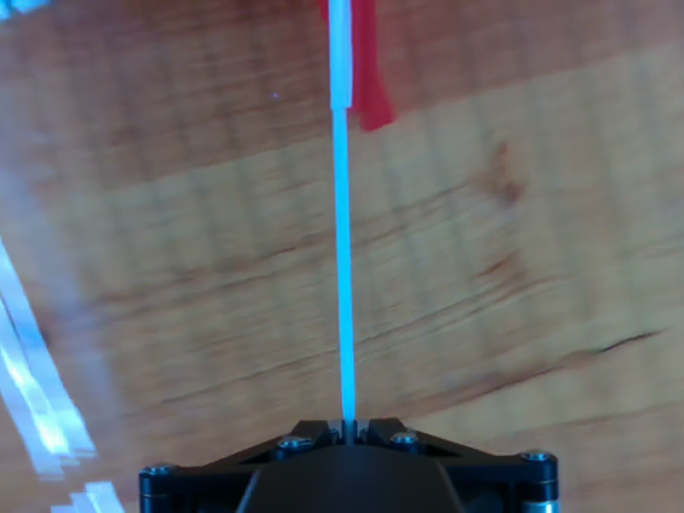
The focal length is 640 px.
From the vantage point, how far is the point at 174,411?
51.8cm

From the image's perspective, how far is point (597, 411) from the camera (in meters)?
0.495

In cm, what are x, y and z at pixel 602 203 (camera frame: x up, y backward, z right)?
(3.9, -46.9, 19.0)

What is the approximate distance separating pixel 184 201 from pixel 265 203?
0.205ft

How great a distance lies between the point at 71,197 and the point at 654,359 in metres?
0.456

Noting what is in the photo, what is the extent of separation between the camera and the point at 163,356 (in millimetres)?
514

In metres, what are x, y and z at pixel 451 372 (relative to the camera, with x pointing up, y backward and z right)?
(-0.096, -0.528, 0.090)

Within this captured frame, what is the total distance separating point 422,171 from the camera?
507 mm

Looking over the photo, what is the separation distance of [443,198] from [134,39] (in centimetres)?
26.5

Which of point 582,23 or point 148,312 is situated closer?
point 582,23

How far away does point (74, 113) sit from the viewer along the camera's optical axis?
1.617 feet

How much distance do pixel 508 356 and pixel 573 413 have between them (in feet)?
0.216

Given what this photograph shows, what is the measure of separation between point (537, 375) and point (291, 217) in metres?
0.232

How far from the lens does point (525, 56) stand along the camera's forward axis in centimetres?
47.0

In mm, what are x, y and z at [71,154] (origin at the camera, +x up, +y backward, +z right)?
(77, -496, -205)

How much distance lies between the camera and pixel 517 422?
1.697ft

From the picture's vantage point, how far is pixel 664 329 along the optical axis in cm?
46.8

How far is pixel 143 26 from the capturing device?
19.40 inches

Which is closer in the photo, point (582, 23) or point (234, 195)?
point (582, 23)

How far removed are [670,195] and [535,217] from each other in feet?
0.304
